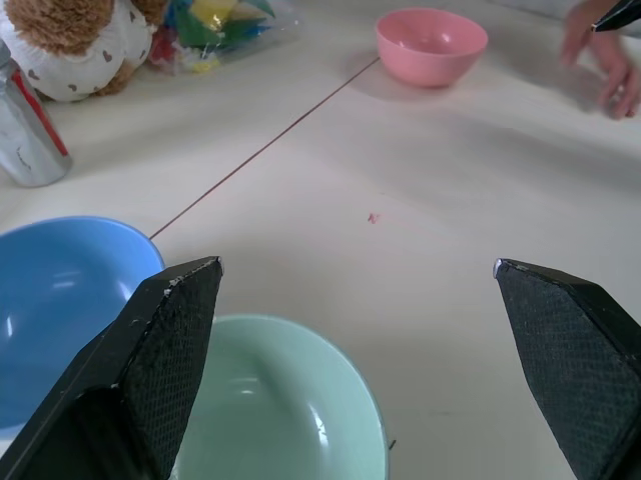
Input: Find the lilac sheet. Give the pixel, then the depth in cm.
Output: No lilac sheet in view, so I can't say.
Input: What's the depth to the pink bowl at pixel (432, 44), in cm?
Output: 46.5 cm
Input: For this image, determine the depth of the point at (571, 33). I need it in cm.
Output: 41.7 cm
